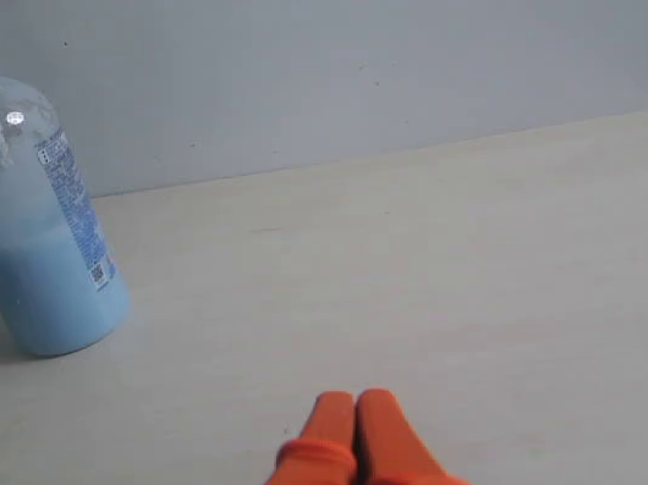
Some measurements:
how far is the hand from the bottle at the finger tips
I need it in metres. Round it.
0.36

